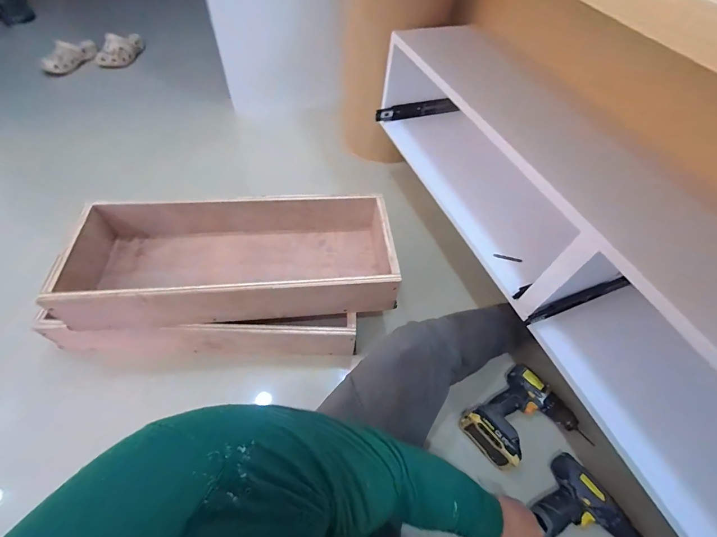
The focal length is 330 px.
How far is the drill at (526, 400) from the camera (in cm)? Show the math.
Opposite edges: (518, 364), (592, 445)
Actual size: about 23.2 cm
Apparent size = sqrt((592 - 518)^2 + (445 - 364)^2) = 110 px
Distance = focal length * actual size / apparent size = 330 * 23.2 / 110 = 69.6 cm
